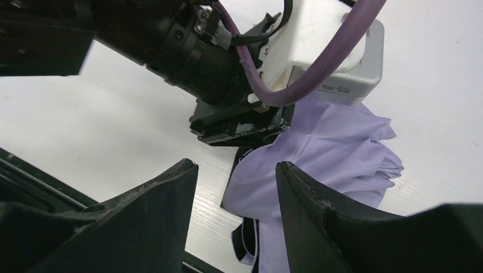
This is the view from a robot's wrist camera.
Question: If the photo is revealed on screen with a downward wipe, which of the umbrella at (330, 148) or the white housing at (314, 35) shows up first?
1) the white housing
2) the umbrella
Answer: 1

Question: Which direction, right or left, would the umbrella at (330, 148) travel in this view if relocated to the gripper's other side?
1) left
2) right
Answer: 1

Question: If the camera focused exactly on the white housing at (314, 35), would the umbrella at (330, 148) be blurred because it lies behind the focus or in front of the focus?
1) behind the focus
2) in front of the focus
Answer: 1

